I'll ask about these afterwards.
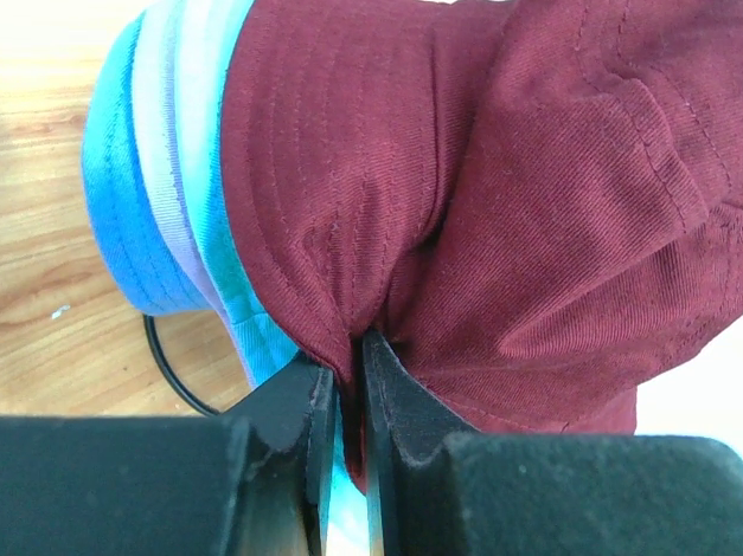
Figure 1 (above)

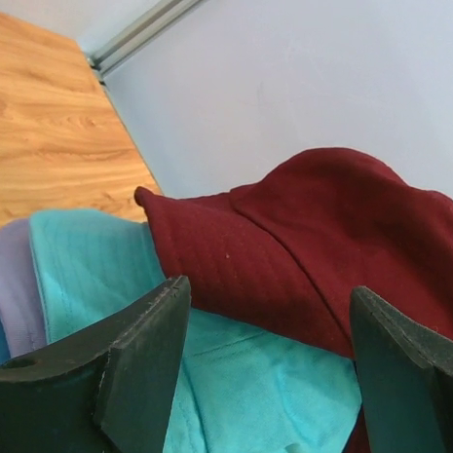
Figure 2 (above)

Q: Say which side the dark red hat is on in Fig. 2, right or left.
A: right
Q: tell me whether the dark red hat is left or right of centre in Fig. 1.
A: right
